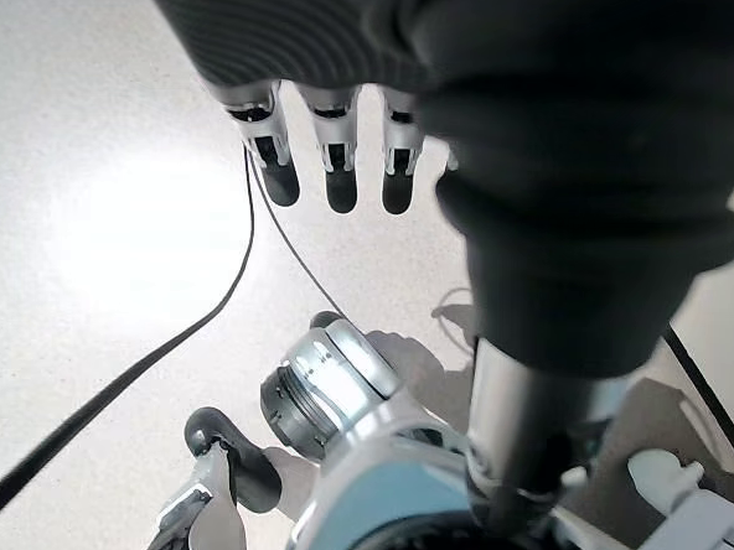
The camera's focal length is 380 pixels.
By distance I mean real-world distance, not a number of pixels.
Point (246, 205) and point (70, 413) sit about 17 in from each other.
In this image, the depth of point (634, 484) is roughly 27 in.
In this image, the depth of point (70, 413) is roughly 22 in.
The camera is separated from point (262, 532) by 23 in.
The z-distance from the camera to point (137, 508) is 22 in.
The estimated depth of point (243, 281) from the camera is 25 in.
